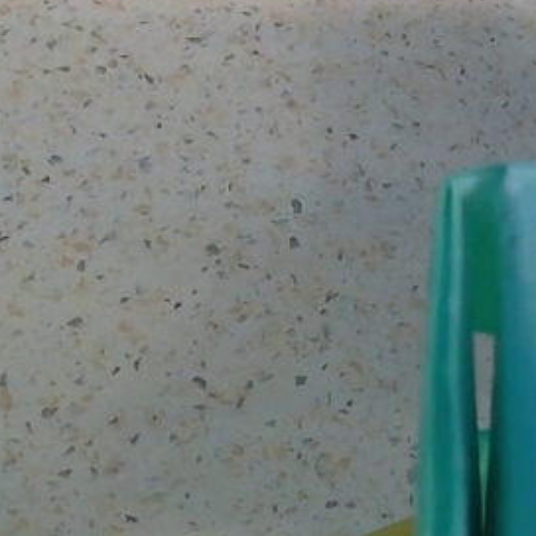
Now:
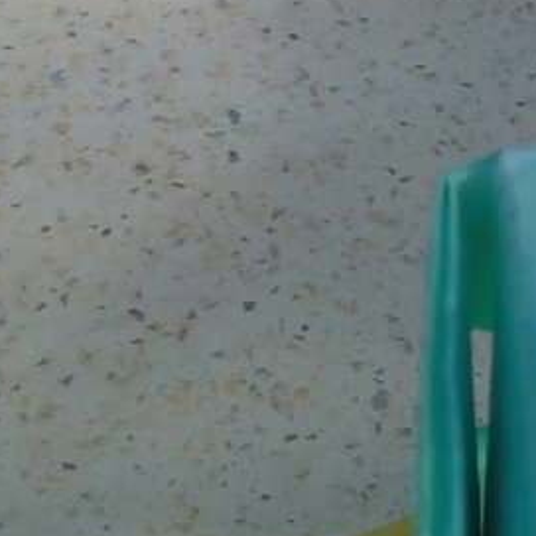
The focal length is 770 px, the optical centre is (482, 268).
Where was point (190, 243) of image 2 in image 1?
[251, 319]
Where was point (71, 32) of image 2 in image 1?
[158, 123]
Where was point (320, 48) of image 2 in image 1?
[376, 148]
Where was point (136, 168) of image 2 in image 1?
[208, 249]
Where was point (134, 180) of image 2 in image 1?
[205, 259]
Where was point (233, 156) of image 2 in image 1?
[294, 242]
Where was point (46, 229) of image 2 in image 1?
[125, 300]
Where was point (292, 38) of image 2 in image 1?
[352, 138]
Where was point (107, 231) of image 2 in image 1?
[178, 304]
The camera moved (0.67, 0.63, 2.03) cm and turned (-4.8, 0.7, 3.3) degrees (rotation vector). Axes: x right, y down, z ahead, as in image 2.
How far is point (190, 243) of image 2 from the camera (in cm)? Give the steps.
Same point in image 1: (251, 319)
Lens distortion: small
Without the rotation = (251, 319) rotated by (4.8, -0.7, -3.3) degrees = (243, 268)
Disparity in x = 243 − 190 = 53 px
Pixels from centre = 243 − 482 = -239 px
Depth = (focal length × move right − pixels from centre × move ahead) / disparity = (770 × 0.67 − (-239) × 2.03) / 53 = (515.9 − (-485.17)) / 53 = 1001.07 / 53 = 18.9 cm
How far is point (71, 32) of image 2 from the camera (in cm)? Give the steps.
Same point in image 1: (158, 123)
Lens distortion: small
Without the rotation = (158, 123) rotated by (4.8, -0.7, -3.3) degrees = (131, 74)
Disparity in x = 131 − 71 = 60 px
Pixels from centre = 131 − 482 = -351 px
Depth = (focal length × move right − pixels from centre × move ahead) / disparity = (770 × 0.67 − (-351) × 2.03) / 60 = (515.9 − (-712.53)) / 60 = 1228.43 / 60 = 20.5 cm
